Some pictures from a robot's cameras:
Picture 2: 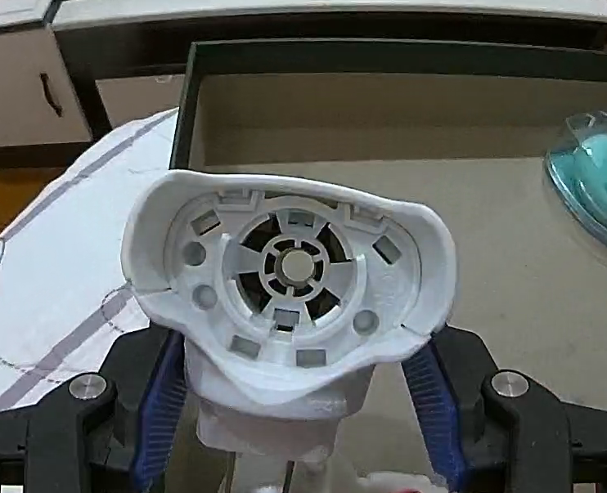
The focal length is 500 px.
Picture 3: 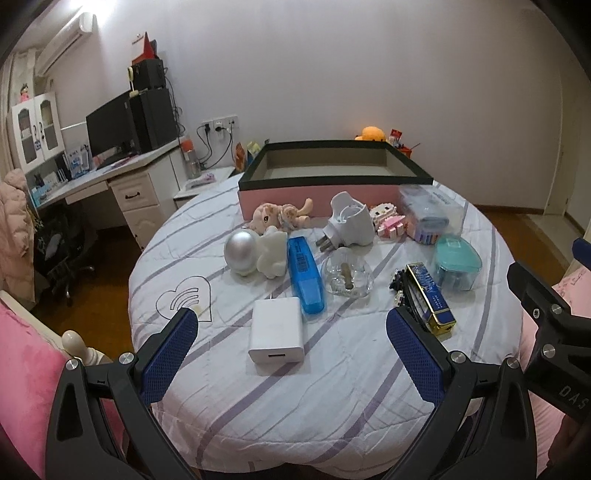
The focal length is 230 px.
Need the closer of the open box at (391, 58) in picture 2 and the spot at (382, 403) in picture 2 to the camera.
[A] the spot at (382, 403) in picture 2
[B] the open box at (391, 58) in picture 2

A

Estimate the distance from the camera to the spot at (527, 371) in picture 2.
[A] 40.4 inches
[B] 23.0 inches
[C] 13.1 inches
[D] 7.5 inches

D

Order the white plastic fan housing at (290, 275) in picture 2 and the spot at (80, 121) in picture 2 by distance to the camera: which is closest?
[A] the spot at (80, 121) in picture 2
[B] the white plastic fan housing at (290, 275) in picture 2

B

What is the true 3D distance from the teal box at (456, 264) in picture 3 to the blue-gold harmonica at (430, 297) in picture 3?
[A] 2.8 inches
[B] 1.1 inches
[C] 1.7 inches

C

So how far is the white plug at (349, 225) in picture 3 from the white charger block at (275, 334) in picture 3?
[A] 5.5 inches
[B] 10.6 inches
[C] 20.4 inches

A

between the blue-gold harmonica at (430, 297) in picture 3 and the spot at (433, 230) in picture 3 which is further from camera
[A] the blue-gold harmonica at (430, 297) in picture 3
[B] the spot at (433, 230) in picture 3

B

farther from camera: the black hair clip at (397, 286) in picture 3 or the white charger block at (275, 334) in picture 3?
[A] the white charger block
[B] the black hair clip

B

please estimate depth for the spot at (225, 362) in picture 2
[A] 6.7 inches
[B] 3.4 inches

B

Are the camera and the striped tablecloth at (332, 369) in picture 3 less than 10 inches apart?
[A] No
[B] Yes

B

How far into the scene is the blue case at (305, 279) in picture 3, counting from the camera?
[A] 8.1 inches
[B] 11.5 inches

A

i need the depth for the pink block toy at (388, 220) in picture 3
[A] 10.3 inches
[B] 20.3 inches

A

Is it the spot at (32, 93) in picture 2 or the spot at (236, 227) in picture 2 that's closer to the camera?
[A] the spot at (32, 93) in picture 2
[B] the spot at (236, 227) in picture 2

B

